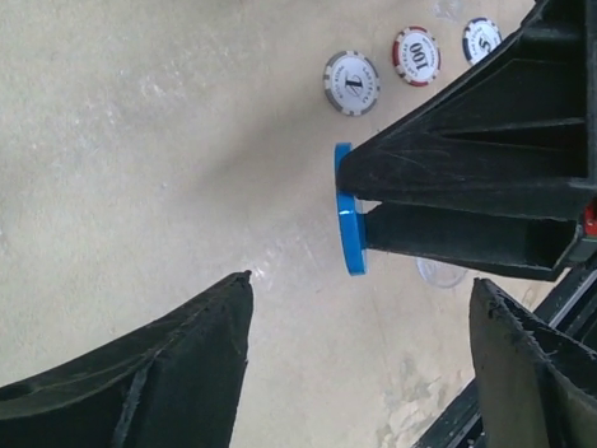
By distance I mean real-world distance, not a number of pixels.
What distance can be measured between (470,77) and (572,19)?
1.76 inches

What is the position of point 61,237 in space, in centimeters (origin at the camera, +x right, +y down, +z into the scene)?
(-10.7, 0.6, 27.2)

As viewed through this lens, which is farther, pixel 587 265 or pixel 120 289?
pixel 120 289

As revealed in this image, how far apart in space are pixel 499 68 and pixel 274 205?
0.556 ft

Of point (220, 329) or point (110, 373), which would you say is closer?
point (110, 373)

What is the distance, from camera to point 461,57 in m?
0.376

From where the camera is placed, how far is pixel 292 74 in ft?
1.044

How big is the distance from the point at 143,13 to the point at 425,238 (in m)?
0.180

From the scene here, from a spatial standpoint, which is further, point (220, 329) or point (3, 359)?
point (3, 359)

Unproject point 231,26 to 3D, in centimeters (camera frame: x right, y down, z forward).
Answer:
(-3.5, -10.7, 30.0)

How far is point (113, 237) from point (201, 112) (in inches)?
3.00

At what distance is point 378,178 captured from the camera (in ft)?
0.564

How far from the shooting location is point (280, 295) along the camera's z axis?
0.324 metres

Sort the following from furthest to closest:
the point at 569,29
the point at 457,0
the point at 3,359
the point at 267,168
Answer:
the point at 457,0
the point at 267,168
the point at 3,359
the point at 569,29

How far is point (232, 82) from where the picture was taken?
0.992 feet

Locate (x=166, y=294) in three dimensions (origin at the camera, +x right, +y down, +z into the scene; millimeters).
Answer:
(-66, 36, 295)

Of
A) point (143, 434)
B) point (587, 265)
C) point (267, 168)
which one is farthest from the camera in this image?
point (267, 168)

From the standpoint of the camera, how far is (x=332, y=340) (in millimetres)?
342

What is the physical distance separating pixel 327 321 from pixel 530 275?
152 mm

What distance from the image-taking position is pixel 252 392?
0.321 meters

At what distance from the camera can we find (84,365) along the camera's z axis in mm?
94

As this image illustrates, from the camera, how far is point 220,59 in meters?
0.299

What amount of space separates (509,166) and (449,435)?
293 mm
